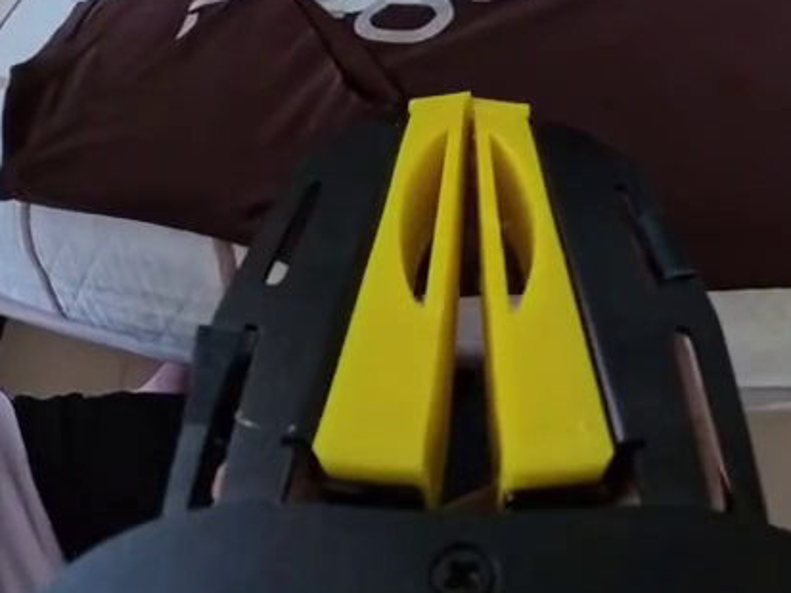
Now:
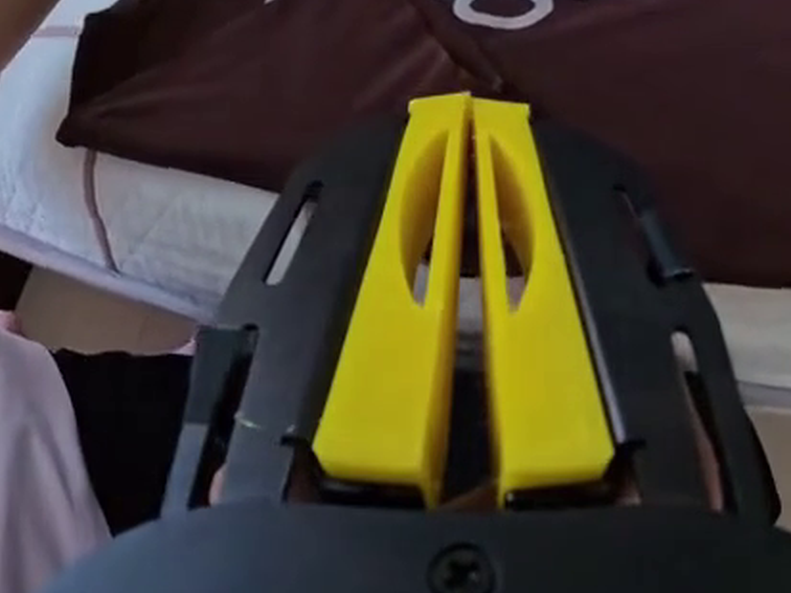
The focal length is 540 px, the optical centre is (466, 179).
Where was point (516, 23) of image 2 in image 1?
[416, 36]
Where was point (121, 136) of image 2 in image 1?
[49, 186]
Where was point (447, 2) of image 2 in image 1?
[348, 21]
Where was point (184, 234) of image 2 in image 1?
[117, 277]
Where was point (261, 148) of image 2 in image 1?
[179, 188]
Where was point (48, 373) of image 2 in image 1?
[8, 420]
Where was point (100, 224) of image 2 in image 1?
[43, 273]
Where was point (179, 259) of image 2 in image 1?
[115, 301]
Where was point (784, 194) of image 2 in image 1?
[705, 190]
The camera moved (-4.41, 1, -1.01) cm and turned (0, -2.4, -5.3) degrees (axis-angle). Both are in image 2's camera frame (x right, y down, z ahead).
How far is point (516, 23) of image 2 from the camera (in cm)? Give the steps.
Same point in image 1: (416, 36)
Lens distortion: small
Without the rotation = (416, 36) rotated by (0, 2.4, 5.3) degrees = (452, 33)
Shift in x = 452 − 516 = -64 px
Pixels from centre = 452 − 466 = -14 px
Depth = (focal length × move right − pixels from centre × move ahead) ÷ shift = (540 × (-4.41) − (-14) × (-1.01)) ÷ (-64) = (-2381.4 − 14.14) ÷ (-64) = -2395.54 ÷ (-64) = 37.4 cm
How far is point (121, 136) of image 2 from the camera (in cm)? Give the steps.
Same point in image 1: (49, 186)
Lens distortion: too large to triangulate
Depth by eye ≈ 37.7 cm
